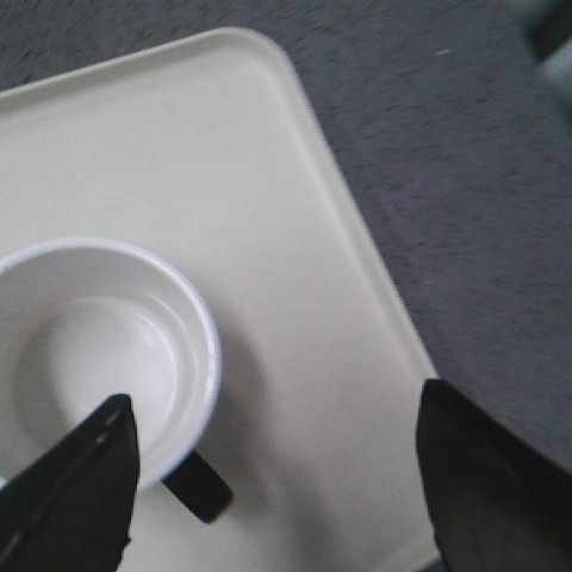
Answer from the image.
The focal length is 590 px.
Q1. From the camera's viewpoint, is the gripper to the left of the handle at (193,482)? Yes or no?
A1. No

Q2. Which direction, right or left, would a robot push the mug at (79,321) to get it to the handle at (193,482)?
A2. Right

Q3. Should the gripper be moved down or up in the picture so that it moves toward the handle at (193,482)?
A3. Down

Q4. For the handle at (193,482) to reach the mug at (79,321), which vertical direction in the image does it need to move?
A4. Up

